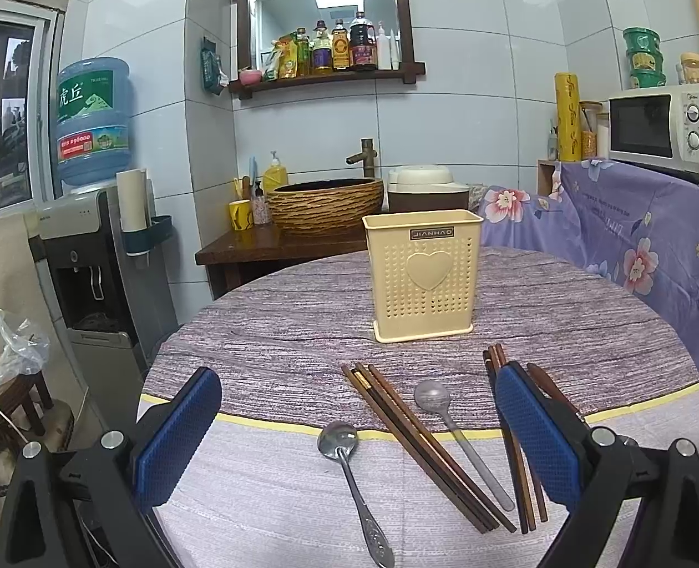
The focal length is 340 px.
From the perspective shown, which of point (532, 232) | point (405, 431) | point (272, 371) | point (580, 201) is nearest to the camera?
point (405, 431)

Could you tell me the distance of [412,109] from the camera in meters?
1.208

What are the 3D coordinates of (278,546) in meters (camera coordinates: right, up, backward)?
(-0.052, -0.188, -0.187)

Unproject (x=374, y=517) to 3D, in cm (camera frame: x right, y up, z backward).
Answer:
(1.7, -17.4, -20.9)

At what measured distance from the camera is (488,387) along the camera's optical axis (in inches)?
13.05

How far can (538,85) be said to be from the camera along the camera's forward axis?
1116 mm

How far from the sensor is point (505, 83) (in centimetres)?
113.0

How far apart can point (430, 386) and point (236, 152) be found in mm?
1283

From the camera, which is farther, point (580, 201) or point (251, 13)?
point (251, 13)

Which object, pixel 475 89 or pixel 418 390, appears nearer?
pixel 418 390

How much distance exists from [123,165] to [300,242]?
632 mm

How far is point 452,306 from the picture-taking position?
16.76 inches

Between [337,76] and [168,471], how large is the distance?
4.311 feet

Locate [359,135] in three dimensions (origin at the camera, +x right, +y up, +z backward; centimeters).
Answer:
(3.8, 58.6, -125.9)

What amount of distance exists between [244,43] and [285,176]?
2.029 feet

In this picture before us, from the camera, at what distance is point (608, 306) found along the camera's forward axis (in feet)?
1.429

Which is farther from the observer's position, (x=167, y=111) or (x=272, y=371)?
(x=167, y=111)

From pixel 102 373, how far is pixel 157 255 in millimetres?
452

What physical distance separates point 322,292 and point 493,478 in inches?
17.28

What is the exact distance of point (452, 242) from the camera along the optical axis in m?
0.390

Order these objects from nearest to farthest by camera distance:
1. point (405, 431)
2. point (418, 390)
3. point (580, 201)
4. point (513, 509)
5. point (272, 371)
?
point (513, 509)
point (405, 431)
point (418, 390)
point (272, 371)
point (580, 201)

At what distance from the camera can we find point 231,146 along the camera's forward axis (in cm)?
124.3

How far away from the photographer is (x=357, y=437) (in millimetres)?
289
